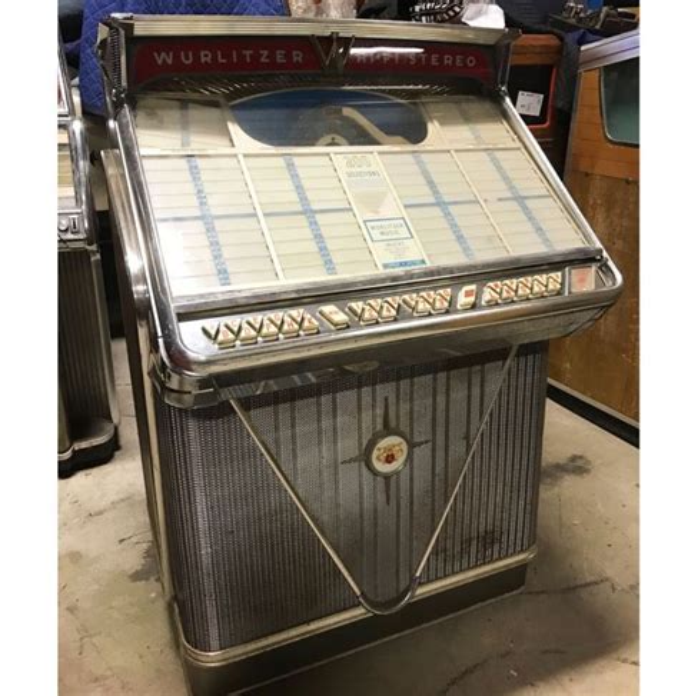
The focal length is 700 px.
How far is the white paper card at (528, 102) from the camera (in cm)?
268.8
